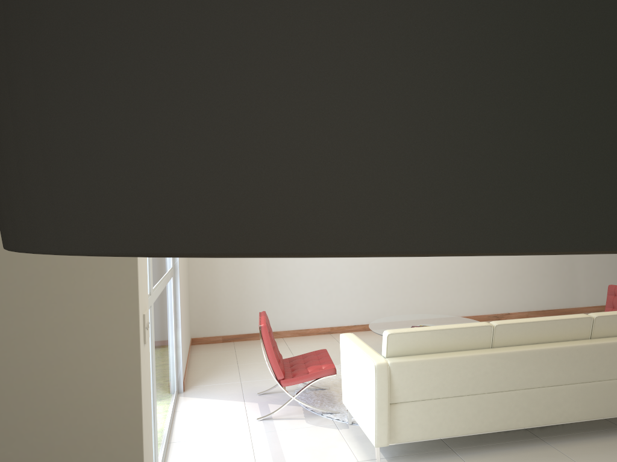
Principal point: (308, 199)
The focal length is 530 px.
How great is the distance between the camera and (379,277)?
26.2ft

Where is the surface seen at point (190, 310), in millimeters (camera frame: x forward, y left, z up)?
(7468, 1649, -1559)

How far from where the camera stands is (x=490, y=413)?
12.2ft

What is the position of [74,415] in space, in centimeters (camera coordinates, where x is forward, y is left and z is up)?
(174, 76, -70)

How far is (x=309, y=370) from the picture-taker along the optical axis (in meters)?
4.74

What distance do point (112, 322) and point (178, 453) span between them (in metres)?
2.67

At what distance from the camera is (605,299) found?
864 centimetres

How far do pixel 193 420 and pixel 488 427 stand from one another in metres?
2.43

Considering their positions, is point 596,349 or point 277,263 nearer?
point 596,349

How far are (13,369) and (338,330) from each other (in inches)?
252

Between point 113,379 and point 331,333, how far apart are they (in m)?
6.26

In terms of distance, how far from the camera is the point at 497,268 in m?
8.32

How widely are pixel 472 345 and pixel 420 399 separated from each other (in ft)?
1.71

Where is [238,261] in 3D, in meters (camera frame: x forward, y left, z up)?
(7.61, 0.99, -0.89)

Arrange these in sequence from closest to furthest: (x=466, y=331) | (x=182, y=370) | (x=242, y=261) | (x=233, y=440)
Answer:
(x=466, y=331)
(x=233, y=440)
(x=182, y=370)
(x=242, y=261)

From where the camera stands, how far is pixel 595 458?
11.9 ft

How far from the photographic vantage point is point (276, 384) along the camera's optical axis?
5.53 metres

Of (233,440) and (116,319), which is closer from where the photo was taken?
(116,319)

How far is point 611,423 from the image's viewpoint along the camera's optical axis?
4185 mm

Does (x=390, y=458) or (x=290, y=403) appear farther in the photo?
(x=290, y=403)

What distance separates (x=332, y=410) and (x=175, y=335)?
1.74m

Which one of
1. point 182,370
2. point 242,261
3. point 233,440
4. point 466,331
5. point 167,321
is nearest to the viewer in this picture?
point 466,331

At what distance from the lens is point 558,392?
3.79 meters
